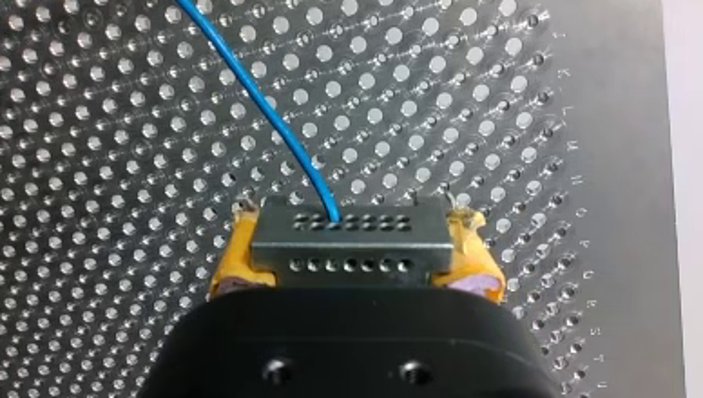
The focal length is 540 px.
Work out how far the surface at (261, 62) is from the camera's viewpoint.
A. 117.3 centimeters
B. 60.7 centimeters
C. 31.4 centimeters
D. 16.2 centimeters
C.
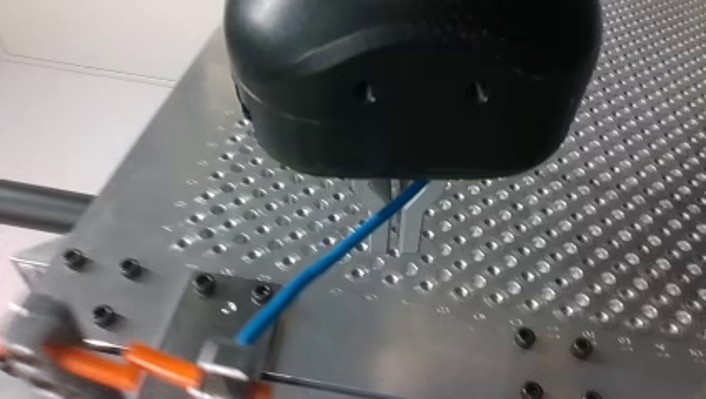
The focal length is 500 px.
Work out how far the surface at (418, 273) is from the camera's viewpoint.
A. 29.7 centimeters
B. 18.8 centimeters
A.
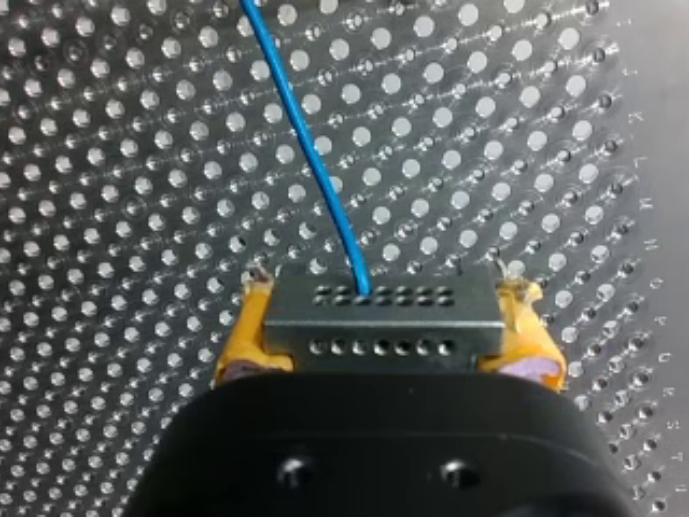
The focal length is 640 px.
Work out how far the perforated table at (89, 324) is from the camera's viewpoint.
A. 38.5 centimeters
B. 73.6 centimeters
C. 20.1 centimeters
A.
